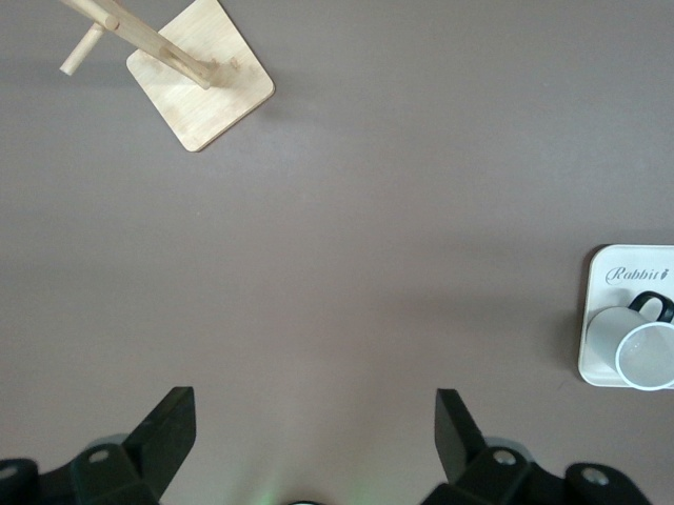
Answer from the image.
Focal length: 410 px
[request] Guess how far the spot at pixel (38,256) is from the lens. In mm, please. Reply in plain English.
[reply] The camera is separated from the spot at pixel (38,256) by 654 mm.
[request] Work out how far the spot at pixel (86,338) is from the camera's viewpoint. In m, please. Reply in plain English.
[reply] The spot at pixel (86,338) lies at roughly 0.673 m from the camera.
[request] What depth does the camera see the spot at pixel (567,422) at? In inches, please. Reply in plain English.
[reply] The spot at pixel (567,422) has a depth from the camera of 25.5 in.
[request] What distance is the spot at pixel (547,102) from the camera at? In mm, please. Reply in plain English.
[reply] The spot at pixel (547,102) appears at a camera distance of 569 mm.
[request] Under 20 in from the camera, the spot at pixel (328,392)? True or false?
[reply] false
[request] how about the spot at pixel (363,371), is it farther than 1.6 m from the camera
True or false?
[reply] false
